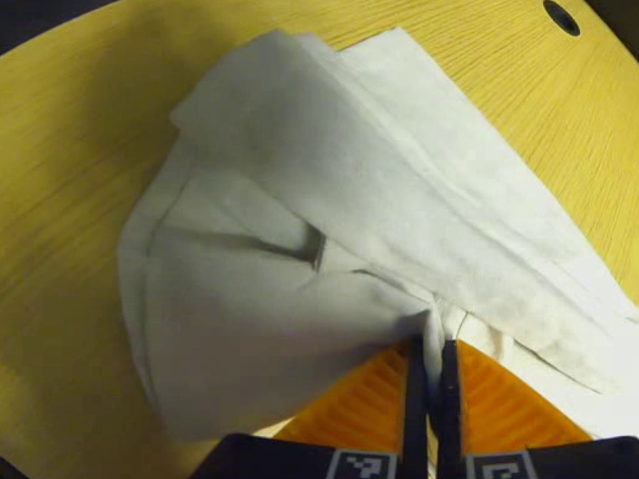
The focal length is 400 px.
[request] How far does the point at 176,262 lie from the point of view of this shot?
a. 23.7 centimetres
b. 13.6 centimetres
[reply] b
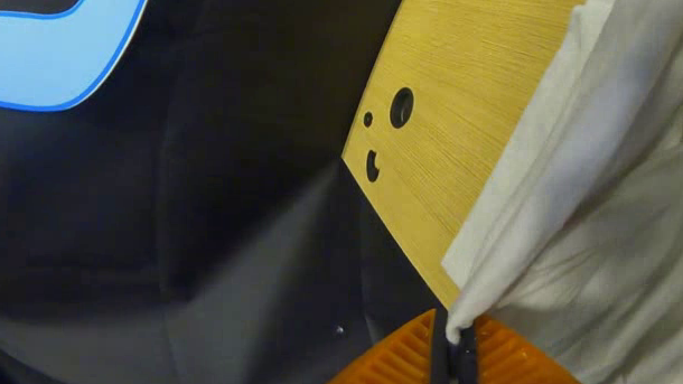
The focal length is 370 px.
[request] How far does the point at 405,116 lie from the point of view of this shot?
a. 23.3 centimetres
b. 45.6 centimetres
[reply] b
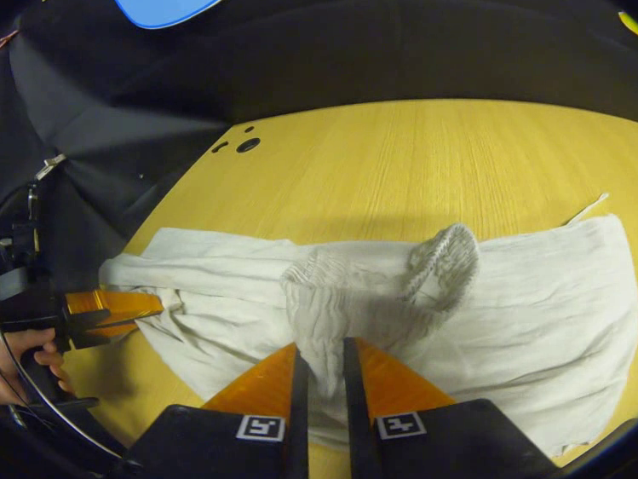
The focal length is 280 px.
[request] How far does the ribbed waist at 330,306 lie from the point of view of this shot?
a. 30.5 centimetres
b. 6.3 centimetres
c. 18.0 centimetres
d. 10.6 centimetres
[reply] c
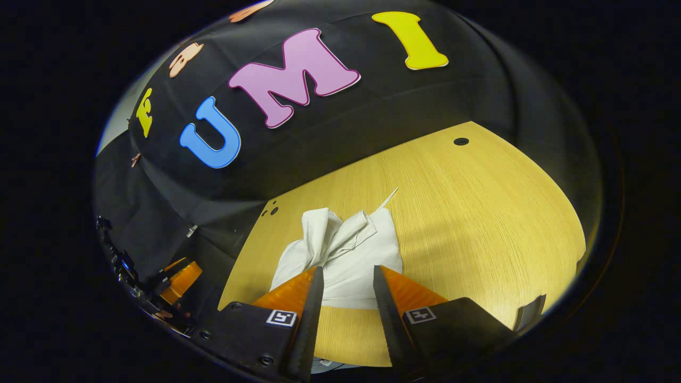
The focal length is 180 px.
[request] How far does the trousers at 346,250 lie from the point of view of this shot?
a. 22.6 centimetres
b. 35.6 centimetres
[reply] b
